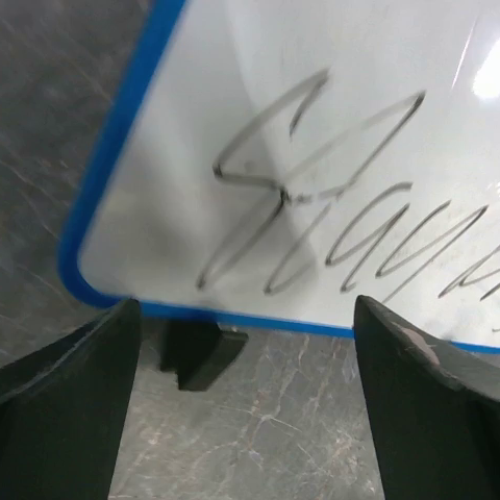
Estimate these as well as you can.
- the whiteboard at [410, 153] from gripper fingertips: 0.08 m
